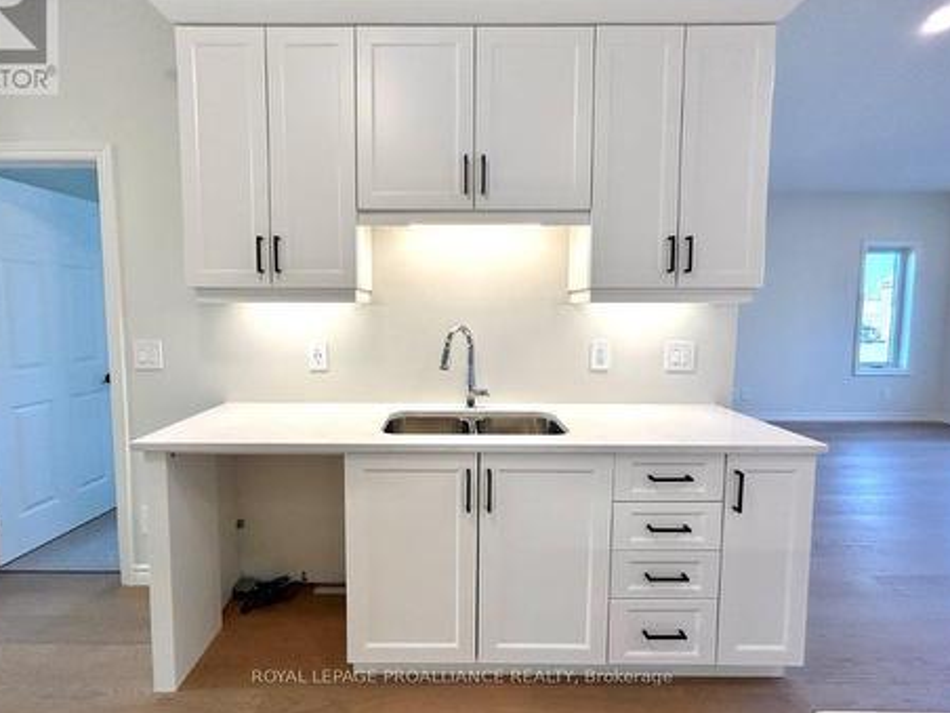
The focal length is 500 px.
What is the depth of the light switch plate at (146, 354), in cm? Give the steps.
Edges: (148, 339), (148, 370)
Real size ≈ 15.1 cm
Size in pixels = 370 − 339 = 31 px
Distance = focal length × real size / size in pixels = 500 × 15.1 / 31 = 243.5 cm
